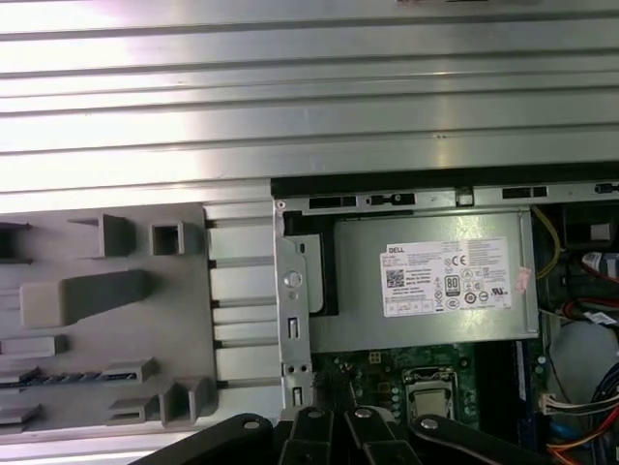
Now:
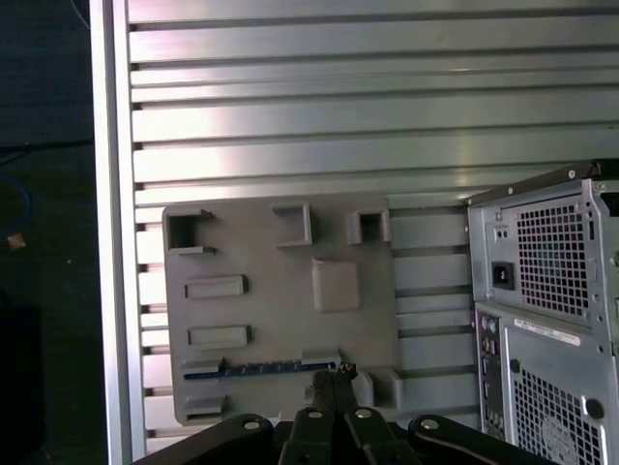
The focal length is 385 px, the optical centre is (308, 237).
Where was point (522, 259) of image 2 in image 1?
hidden
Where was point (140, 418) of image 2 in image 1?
out of view
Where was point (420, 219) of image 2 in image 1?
[239, 230]
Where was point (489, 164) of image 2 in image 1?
[312, 174]
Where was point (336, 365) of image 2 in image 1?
[137, 376]
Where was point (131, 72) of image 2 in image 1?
out of view
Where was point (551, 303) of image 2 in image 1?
hidden
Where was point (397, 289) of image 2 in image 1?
[215, 299]
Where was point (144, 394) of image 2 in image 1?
out of view
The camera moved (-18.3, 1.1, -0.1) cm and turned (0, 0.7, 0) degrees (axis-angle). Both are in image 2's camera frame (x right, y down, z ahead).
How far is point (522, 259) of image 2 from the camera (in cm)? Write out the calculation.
Match in image 1: hidden, so can't triangulate
Estimated depth ≈ 31.4 cm
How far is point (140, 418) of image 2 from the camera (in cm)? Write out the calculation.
Match in image 1: out of view, so can't triangulate
Estimated depth ≈ 36.4 cm
